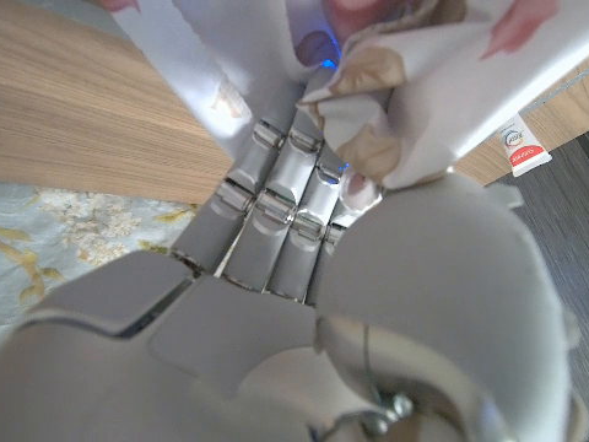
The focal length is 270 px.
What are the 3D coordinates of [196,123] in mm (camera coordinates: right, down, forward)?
(-118, -109, 339)

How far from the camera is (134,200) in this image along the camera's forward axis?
0.45 m

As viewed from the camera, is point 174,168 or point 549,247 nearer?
point 174,168

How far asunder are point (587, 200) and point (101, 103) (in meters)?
2.01

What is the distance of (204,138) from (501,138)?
0.39 m

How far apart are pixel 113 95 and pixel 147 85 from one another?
0.123ft

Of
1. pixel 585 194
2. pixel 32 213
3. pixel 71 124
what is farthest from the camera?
pixel 585 194

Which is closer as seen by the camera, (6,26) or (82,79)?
(6,26)

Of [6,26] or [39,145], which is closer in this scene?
[6,26]

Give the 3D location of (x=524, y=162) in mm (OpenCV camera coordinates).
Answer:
(288, -67, 333)

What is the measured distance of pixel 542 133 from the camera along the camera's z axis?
19.65 inches

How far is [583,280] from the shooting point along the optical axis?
1.31 metres

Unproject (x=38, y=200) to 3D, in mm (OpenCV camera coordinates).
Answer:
(-349, -25, 387)

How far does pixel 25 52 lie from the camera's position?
9.57 inches

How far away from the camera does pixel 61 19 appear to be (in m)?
0.23

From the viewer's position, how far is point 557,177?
1429 mm

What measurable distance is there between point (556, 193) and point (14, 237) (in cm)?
206.8

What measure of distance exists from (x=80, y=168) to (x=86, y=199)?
6.1cm

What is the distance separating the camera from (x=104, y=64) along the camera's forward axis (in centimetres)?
26.2

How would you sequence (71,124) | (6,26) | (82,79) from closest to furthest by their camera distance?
(6,26) → (82,79) → (71,124)

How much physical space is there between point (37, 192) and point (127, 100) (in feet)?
0.70

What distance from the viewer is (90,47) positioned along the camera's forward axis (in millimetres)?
248

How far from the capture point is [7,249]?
13.87 inches
